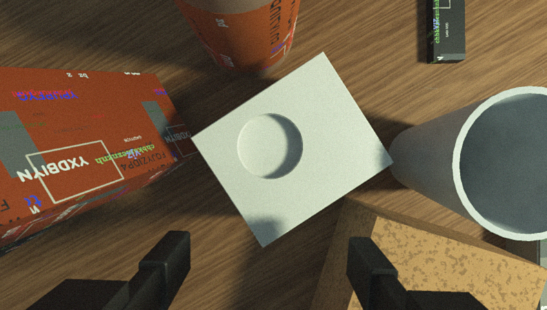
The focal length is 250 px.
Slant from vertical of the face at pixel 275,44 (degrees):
0 deg
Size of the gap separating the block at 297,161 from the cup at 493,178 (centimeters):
1.8 cm
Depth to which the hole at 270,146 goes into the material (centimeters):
0.7 cm
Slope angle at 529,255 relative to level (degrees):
90 deg
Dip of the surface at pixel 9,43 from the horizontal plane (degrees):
0 deg
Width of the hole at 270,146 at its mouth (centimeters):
3.5 cm
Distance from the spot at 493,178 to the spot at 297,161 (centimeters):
12.5 cm
